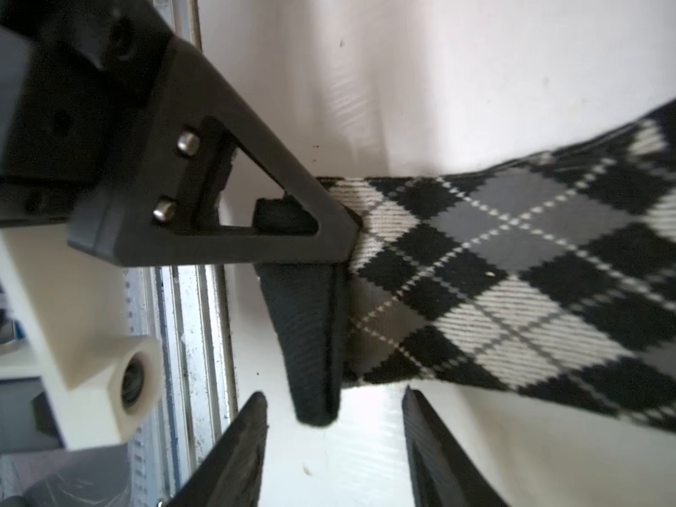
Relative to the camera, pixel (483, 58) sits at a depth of 10.6 cm.
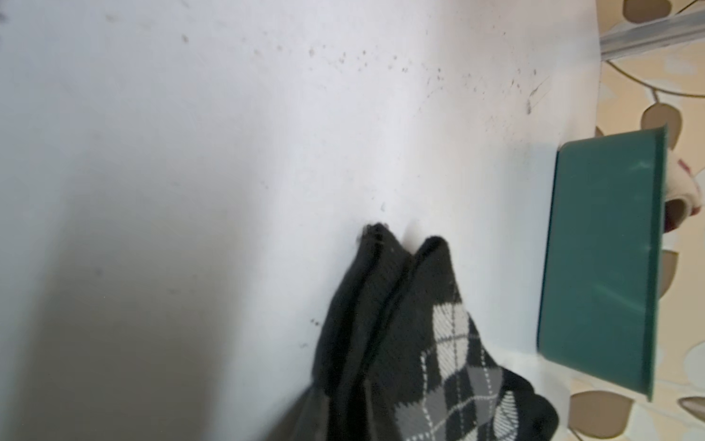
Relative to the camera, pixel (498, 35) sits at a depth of 20.1 cm.
